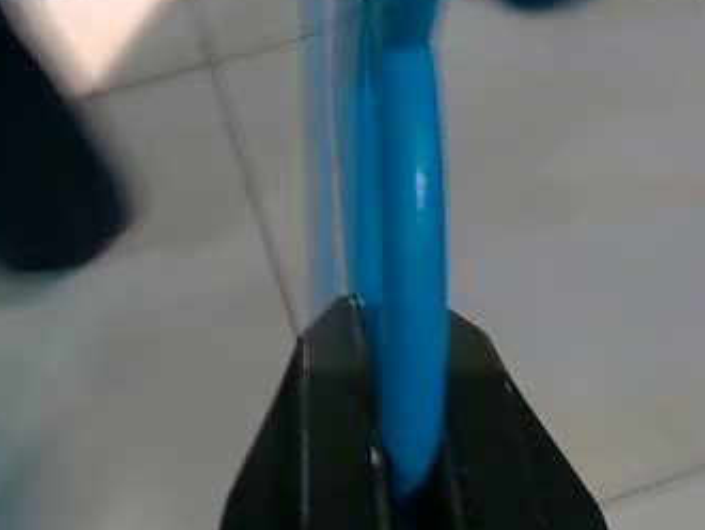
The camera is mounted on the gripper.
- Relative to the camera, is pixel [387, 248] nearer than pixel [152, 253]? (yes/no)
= yes
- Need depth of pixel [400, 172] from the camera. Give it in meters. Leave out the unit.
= 0.075
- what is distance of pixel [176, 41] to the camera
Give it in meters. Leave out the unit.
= 0.918
